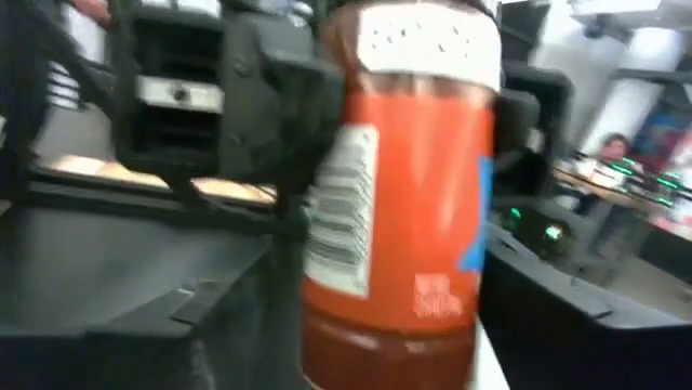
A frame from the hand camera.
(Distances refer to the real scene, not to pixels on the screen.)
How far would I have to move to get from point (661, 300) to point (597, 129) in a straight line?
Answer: 207.2 cm
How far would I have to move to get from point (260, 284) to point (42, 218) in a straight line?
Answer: 48.8 cm
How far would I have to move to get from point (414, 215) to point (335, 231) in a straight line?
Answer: 1.9 cm
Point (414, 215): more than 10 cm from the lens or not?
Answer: no
